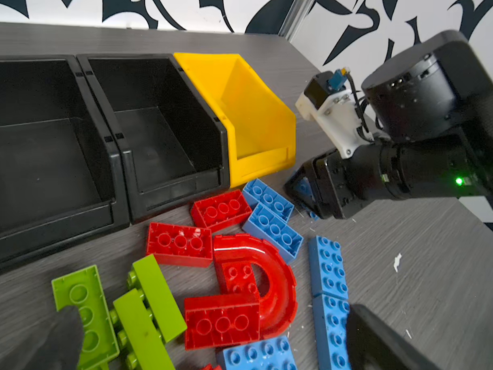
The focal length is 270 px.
What do the fingertips have to move, sideways, up/down and forward/back, to reach the blue brick at pixel (x=258, y=366)?
(A) 1.7 inches to the left, 6.1 inches up, 2.8 inches forward (B) 1.7 inches to the right, 6.1 inches up, 2.8 inches forward (C) 1.7 inches to the right, 6.1 inches down, 2.8 inches forward (D) 1.7 inches to the left, 6.1 inches down, 2.8 inches forward
=> (C)
Going 8 inches along the direction the fingers point: short of the yellow bin at pixel (x=258, y=121) still?
(A) No (B) Yes
=> (B)
How far do I shift left or right to line up with the yellow bin at pixel (x=258, y=121)?
(A) 3.0 inches to the left (B) 3.0 inches to the right
=> (B)
